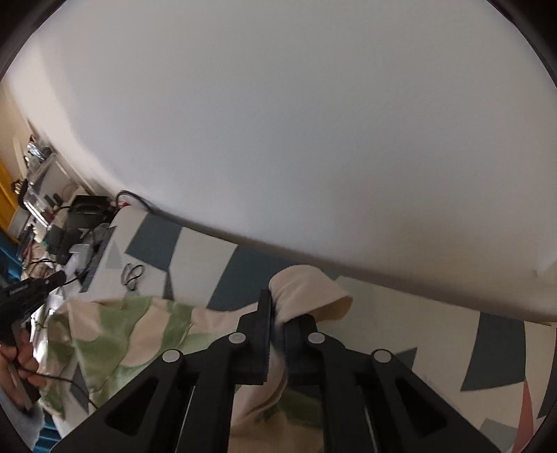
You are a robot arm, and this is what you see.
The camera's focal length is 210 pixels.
The distance from the camera to the surface at (193, 366) is 0.062 m.
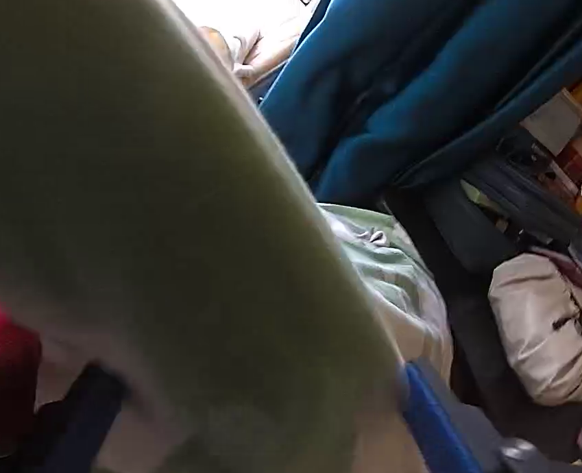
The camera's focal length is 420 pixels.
The distance from the camera to the surface at (263, 84) is 0.640 m.
